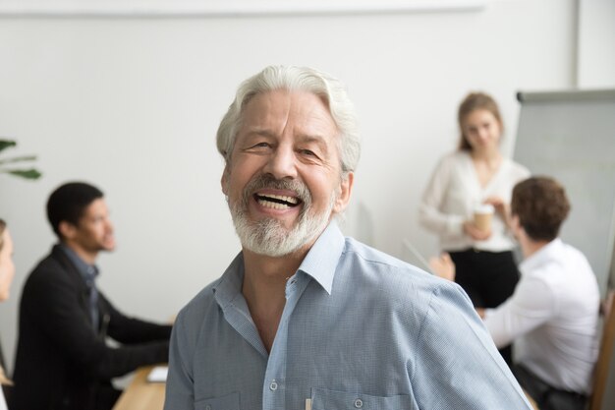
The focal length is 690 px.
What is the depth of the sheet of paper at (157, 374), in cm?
198.1
